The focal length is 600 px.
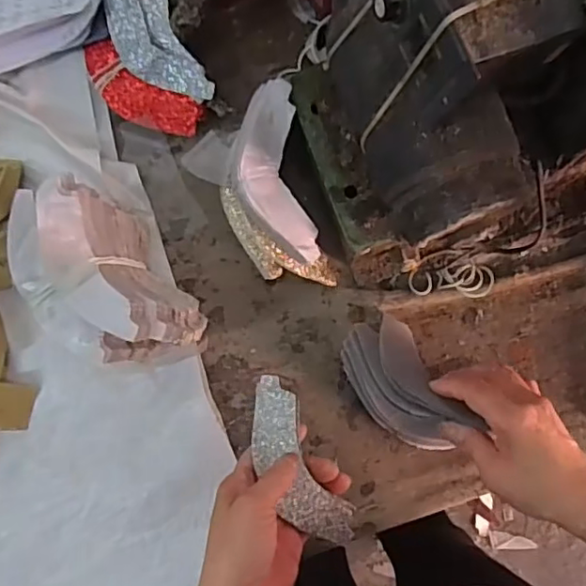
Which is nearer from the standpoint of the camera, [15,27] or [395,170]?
[395,170]

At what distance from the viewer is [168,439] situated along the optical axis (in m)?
0.511

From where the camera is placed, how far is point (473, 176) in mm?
360

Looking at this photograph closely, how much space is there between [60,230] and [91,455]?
0.700 feet

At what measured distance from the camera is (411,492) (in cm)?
50.1

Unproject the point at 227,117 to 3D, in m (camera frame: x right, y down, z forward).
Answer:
(-0.054, -0.147, 0.523)

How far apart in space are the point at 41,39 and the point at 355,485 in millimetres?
460

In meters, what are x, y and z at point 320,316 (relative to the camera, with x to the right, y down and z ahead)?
(0.025, 0.022, 0.521)

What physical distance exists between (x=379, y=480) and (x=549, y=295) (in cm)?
21.5

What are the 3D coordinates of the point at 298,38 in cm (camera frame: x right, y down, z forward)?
(0.6, -22.4, 54.8)

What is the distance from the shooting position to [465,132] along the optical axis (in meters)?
0.362

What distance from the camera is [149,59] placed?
0.522 meters

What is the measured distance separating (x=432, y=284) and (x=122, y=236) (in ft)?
0.847

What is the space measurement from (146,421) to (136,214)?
0.179 m

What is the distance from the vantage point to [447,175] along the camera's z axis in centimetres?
36.2

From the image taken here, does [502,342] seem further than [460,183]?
Yes

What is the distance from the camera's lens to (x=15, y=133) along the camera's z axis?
55.0cm

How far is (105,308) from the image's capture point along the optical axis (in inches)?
16.42

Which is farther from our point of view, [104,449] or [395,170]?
[104,449]

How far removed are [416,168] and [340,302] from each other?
17.2cm

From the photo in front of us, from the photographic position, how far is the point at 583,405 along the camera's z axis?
0.501 meters
